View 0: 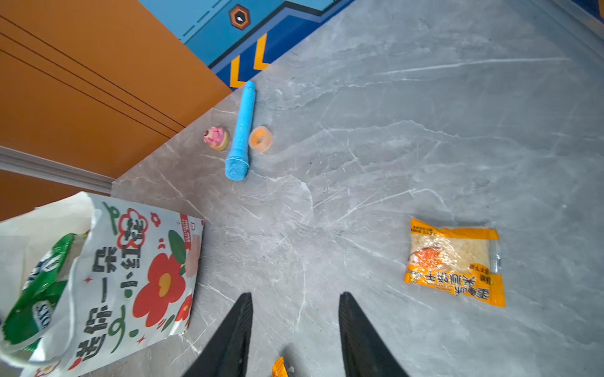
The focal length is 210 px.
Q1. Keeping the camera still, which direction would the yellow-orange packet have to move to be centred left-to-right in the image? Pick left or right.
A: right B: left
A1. B: left

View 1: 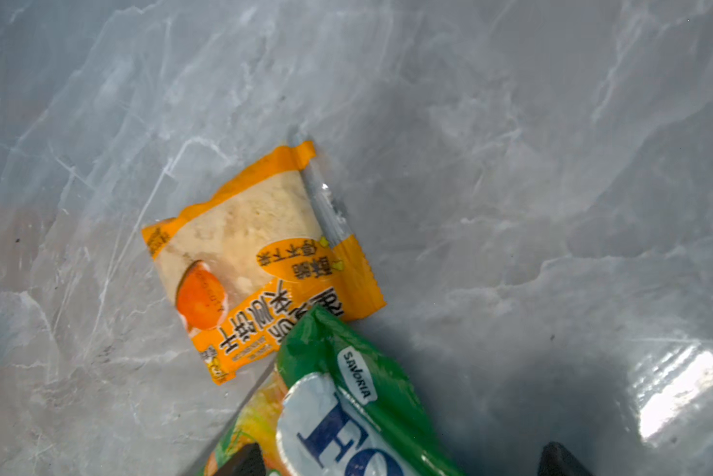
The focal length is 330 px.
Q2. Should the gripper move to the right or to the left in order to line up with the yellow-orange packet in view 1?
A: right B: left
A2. B: left

